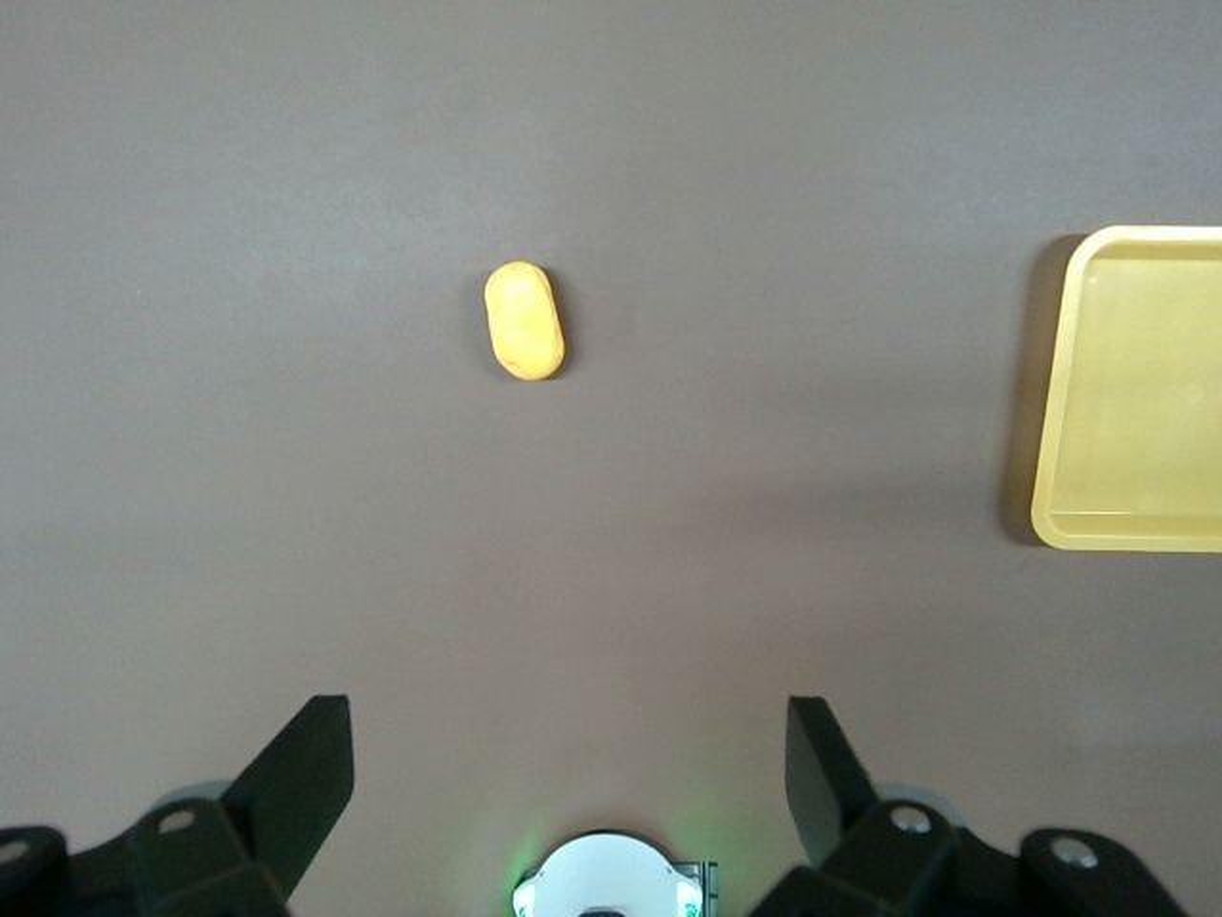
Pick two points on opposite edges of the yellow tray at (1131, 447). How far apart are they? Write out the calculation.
Actual size ≈ 25.9 cm
Opposite edges: (1126, 228), (1126, 549)
Apparent size = 549 - 228 = 321 px
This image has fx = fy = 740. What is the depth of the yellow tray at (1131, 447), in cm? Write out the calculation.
Distance from the camera = focal length · actual size / apparent size = 740 · 25.9 / 321 = 59.7 cm
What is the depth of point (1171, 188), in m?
0.57
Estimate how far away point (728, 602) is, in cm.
65.4
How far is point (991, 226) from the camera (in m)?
0.58
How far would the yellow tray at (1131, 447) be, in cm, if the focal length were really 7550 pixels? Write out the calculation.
Distance from the camera = focal length · actual size / apparent size = 7550 · 25.9 / 321 = 609.2 cm
